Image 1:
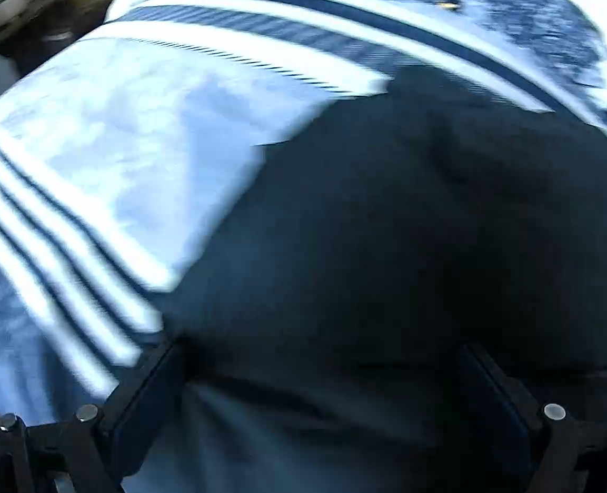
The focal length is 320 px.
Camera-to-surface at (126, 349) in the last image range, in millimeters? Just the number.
155

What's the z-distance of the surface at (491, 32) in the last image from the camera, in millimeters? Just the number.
552

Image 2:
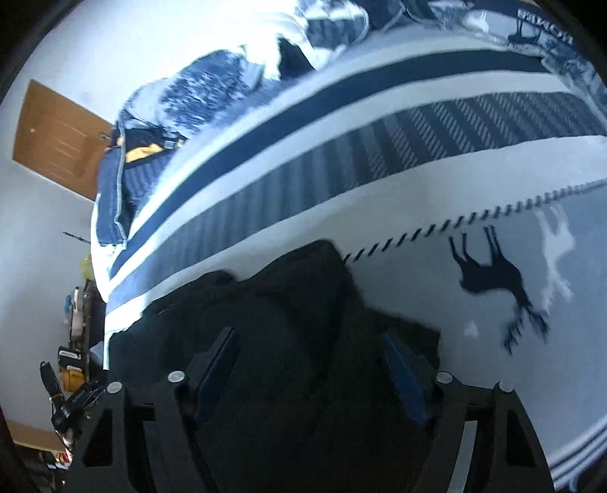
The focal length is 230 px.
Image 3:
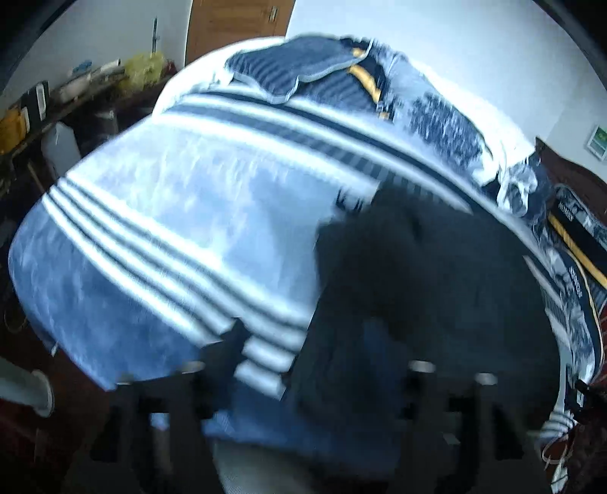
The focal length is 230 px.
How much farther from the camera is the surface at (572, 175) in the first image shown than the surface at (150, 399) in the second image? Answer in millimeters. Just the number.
67

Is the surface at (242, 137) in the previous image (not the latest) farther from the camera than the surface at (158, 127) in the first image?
yes

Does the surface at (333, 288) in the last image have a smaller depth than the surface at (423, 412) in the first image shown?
no

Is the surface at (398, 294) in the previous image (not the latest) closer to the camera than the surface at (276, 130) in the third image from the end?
yes

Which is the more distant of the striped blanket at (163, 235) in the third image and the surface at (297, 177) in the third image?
surface at (297, 177) in the third image

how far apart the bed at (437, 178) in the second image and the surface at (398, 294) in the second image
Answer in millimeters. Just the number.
120

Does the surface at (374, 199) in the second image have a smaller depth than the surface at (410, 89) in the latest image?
yes

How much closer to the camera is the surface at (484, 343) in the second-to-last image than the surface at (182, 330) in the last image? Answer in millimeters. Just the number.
62

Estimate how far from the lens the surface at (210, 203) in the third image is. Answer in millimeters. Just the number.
295

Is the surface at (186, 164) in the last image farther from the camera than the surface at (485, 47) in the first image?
no

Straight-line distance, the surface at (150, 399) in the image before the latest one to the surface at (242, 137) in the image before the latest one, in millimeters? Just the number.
477

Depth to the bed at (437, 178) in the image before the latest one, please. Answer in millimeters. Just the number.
190

